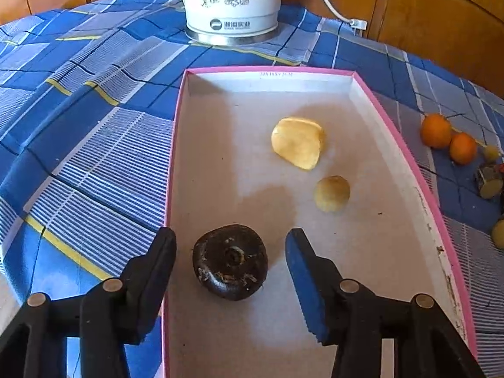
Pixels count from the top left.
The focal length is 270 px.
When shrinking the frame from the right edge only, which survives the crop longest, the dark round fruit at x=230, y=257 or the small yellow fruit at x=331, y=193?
the dark round fruit
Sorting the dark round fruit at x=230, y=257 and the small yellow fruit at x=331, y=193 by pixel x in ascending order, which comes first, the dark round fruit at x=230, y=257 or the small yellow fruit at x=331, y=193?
the dark round fruit
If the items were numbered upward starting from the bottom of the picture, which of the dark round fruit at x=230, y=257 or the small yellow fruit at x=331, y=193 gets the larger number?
the small yellow fruit
